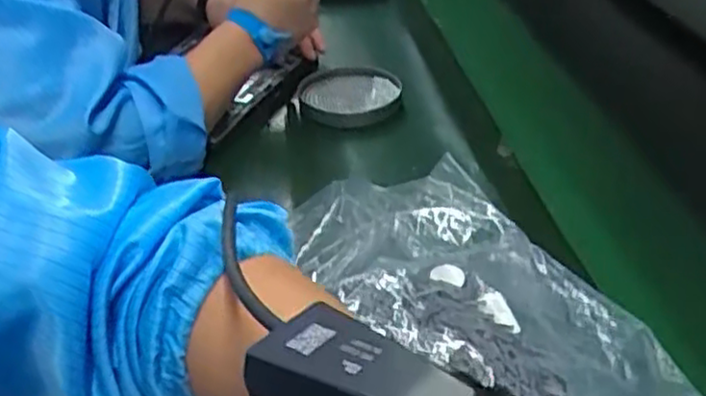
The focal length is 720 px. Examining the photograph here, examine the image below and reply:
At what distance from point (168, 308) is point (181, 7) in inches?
26.72

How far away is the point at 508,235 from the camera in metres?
0.571

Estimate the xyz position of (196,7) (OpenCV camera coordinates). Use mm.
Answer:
(-192, -234, 879)

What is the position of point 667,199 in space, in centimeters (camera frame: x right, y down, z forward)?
(40.1, 0.2, 91.5)

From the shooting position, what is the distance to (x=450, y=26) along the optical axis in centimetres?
98.4

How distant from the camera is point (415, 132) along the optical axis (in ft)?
2.400

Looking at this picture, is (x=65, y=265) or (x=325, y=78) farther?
(x=325, y=78)

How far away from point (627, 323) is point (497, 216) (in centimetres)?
14.7

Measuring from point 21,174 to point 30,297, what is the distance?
2.00 inches

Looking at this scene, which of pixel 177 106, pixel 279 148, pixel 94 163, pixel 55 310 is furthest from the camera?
pixel 279 148

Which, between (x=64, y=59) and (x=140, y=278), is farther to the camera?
(x=64, y=59)

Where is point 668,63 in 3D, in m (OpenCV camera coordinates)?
(0.415, -0.176, 0.943)

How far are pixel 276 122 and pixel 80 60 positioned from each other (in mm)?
231

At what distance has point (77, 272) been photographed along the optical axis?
26.4cm

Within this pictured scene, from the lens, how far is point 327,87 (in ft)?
2.634

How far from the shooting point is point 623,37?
3.168 ft

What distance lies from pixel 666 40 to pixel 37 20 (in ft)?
2.441

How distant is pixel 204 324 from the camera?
275mm

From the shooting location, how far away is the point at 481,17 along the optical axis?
0.946 metres

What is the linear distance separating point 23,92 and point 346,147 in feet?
1.028

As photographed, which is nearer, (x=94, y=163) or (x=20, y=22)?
(x=94, y=163)

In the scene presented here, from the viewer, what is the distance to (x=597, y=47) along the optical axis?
3.388 feet

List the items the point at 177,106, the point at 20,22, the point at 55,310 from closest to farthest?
the point at 55,310, the point at 20,22, the point at 177,106
